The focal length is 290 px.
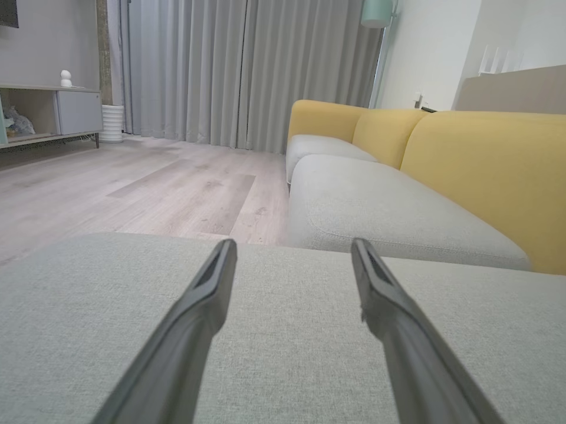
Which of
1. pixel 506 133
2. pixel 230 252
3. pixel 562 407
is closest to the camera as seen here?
pixel 230 252

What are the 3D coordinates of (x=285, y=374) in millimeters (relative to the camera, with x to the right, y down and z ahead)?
(2, 125, 215)

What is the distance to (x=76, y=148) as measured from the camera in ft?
8.24

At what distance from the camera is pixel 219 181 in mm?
2091

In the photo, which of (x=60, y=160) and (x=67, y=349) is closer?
(x=67, y=349)

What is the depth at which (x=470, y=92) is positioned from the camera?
1561 millimetres

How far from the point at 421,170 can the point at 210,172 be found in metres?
1.57

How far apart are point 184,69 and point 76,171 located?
6.754 feet

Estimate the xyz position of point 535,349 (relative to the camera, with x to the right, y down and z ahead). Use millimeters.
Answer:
(250, 136, 261)

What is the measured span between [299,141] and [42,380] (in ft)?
7.30

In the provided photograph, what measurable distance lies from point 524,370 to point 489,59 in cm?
192.7

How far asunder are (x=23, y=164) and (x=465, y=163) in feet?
8.36

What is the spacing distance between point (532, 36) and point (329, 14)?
2290 mm

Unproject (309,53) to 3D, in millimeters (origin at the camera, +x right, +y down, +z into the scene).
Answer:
(307, -1811, 3337)

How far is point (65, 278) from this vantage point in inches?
12.25

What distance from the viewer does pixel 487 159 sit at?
3.065 ft

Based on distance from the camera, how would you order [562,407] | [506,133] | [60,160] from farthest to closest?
[60,160] > [506,133] > [562,407]

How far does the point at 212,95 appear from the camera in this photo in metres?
3.48

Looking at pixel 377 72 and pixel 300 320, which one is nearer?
pixel 300 320

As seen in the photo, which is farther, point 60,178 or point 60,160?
point 60,160

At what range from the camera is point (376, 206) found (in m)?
0.74

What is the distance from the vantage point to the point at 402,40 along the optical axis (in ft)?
8.72

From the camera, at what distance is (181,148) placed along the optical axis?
3.14 meters
